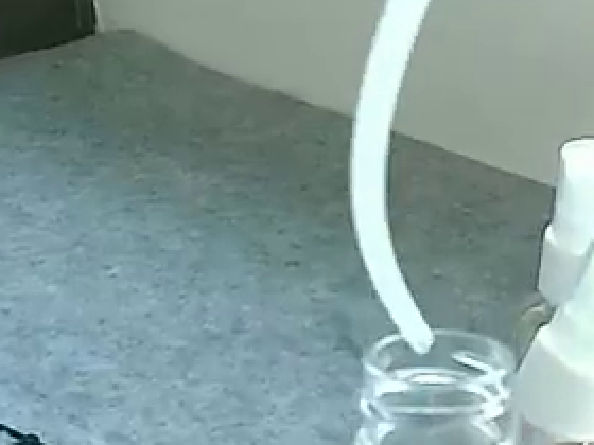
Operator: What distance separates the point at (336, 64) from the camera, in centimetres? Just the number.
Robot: 62.4
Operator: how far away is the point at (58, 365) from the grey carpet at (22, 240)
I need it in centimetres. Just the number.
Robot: 11.2
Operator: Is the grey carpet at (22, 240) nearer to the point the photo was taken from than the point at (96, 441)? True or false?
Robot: False.
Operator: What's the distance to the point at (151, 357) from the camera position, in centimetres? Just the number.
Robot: 41.2
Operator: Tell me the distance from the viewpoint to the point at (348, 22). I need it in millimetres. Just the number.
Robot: 603
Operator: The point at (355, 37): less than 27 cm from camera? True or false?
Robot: False.
